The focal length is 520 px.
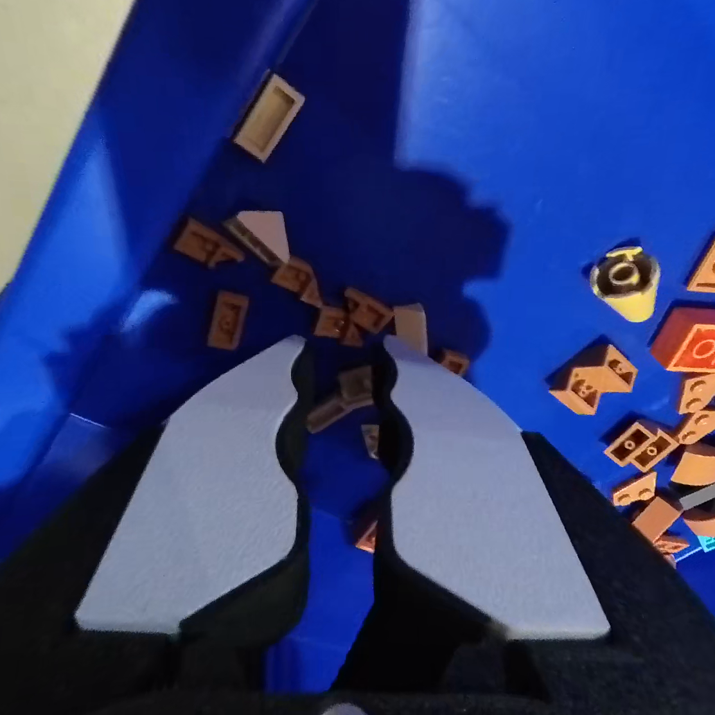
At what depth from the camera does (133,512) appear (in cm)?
7.6

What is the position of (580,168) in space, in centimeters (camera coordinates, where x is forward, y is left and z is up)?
(12.8, -5.4, 4.5)

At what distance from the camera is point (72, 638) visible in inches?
2.34

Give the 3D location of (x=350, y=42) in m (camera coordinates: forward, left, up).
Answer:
(0.108, 0.002, 0.064)

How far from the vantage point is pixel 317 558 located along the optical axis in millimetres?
178

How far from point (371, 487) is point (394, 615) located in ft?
0.377

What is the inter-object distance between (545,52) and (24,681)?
13.8 centimetres

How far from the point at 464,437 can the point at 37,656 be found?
7.0cm

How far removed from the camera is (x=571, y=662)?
0.197 feet

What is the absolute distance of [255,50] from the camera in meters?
0.065

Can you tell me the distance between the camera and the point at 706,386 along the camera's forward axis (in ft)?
0.555

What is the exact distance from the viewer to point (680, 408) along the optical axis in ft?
0.578

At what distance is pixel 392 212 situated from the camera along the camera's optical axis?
12.9 centimetres

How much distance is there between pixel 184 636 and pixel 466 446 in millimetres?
54

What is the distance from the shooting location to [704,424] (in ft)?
0.591

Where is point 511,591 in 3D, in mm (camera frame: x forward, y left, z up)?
(67, -20, -31)
